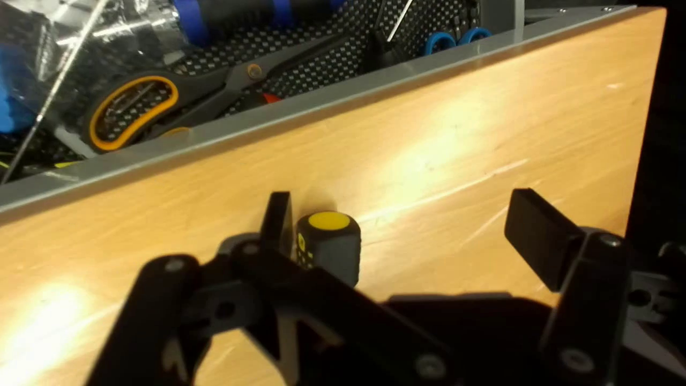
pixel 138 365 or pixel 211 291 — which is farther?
pixel 211 291

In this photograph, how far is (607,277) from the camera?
9.4 cm

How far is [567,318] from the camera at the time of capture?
0.08 meters

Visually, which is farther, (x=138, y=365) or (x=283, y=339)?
(x=283, y=339)

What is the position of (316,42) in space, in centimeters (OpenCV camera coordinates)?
(-2.4, -12.5, 32.3)

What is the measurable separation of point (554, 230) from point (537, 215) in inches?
0.45

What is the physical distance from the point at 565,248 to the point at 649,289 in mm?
24

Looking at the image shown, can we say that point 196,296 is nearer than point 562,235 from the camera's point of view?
Yes

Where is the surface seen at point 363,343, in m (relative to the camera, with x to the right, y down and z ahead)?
(0.003, 0.029, 0.076)

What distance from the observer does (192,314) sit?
3.39 inches

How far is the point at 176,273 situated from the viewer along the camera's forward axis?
100 mm

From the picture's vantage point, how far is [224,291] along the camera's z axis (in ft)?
0.36

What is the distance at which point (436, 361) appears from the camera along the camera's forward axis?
0.221ft

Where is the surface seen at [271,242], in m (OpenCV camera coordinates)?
(-0.022, 0.015, 0.120)

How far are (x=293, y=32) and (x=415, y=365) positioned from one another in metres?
0.30

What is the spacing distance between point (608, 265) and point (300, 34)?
283 millimetres

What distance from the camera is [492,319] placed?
3.46 inches

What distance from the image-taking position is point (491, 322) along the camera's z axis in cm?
8.7

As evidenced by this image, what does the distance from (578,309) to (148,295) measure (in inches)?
3.74

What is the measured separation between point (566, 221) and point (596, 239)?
1.6cm

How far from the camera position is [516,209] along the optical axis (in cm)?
15.6
